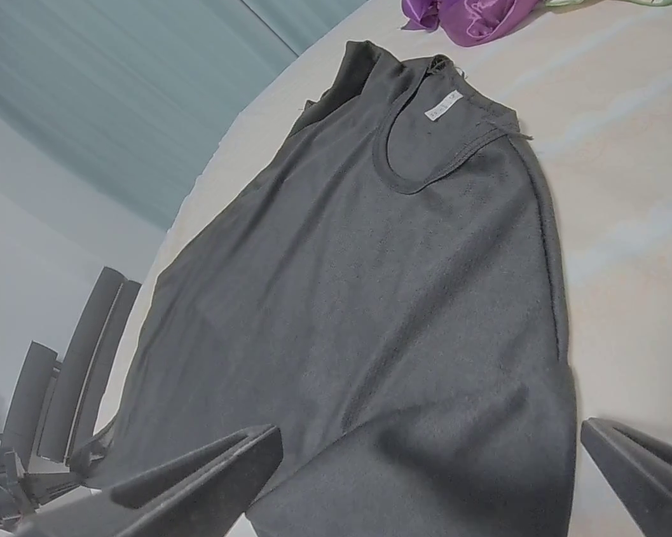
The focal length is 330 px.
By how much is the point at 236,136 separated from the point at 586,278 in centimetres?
110.1

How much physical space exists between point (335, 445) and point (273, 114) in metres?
0.767

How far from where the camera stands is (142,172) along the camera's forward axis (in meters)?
2.086

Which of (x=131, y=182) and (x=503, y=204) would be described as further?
(x=131, y=182)

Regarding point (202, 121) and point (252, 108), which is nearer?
point (252, 108)

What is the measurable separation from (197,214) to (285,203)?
0.493m

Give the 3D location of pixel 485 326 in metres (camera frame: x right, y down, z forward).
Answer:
(0.057, 0.023, 0.117)

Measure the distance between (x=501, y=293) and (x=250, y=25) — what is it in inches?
70.45

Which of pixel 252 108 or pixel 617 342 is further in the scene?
pixel 252 108

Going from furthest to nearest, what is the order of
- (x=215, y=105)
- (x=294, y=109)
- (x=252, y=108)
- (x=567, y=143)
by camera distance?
(x=215, y=105) → (x=252, y=108) → (x=294, y=109) → (x=567, y=143)

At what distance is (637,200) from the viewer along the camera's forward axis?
9.4cm

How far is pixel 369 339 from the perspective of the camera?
0.162 m

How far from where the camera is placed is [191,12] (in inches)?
52.90

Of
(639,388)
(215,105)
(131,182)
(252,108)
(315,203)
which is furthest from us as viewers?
(131,182)

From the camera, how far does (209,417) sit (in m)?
0.242

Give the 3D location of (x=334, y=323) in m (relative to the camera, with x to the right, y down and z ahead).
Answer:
(-0.001, 0.031, 0.188)

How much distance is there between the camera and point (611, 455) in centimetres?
5.6

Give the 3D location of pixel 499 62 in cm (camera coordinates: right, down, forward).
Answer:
(12.3, -16.8, 21.5)

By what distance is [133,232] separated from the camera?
229.6cm

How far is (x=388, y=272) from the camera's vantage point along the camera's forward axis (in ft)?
0.583

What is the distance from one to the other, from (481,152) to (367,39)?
551 millimetres

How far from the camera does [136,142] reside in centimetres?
192.2

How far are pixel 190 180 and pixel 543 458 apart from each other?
7.809 ft
